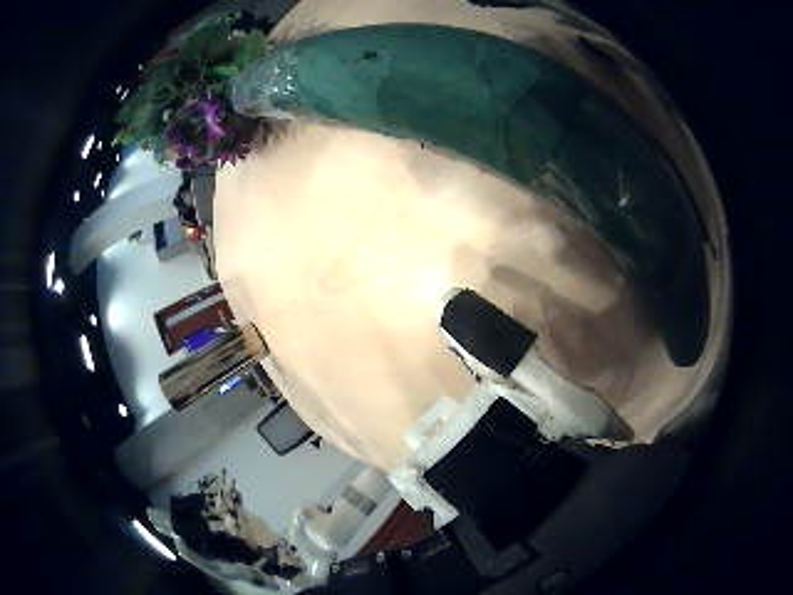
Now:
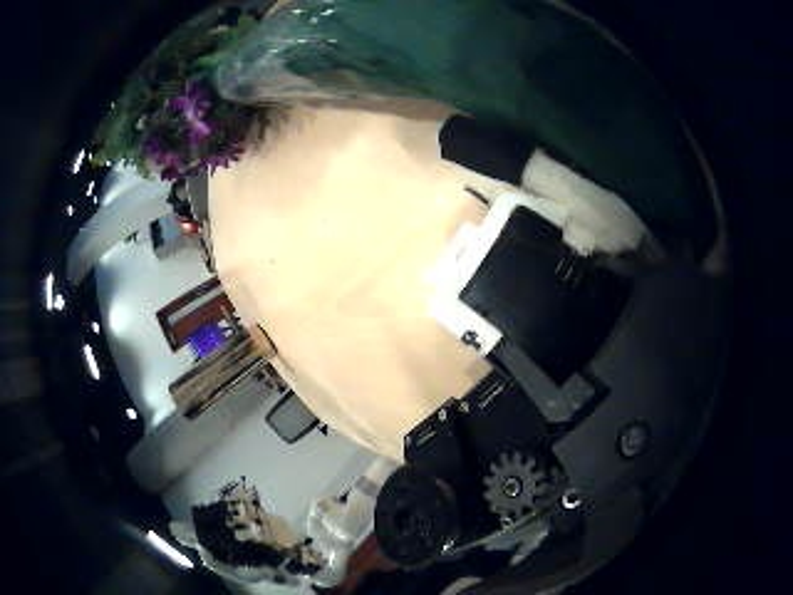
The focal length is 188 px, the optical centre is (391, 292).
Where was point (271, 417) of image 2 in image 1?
[262, 427]
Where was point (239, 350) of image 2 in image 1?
[229, 347]
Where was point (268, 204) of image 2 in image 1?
[267, 201]
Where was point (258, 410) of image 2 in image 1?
[250, 419]
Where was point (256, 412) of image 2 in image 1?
[247, 421]
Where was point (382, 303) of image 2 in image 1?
[356, 283]
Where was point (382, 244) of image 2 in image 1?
[355, 226]
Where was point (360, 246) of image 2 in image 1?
[338, 231]
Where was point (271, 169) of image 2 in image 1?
[271, 170]
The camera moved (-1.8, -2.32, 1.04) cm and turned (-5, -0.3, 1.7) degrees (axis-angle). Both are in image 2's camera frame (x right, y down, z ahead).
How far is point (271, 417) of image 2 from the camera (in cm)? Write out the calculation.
Same point in image 1: (262, 427)
Lens distortion: too large to triangulate
Depth by eye ≈ 148.0 cm
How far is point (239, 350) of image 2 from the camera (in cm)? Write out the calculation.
Same point in image 1: (229, 347)
Lens distortion: too large to triangulate
Depth by eye ≈ 33.3 cm
